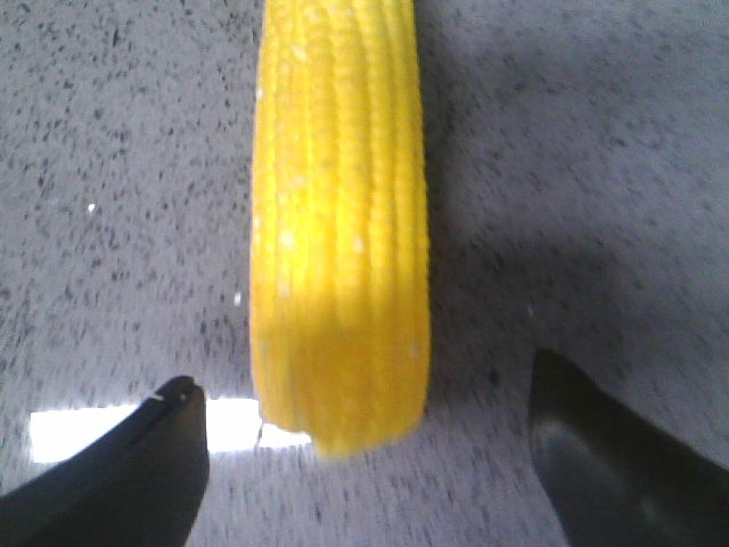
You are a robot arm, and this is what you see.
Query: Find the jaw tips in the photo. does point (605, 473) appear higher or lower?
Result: Lower
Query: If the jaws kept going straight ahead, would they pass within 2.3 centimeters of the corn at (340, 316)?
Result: Yes
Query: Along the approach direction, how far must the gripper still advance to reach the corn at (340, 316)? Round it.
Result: 0.03 meters
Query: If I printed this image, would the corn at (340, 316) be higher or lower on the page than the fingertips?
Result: Higher
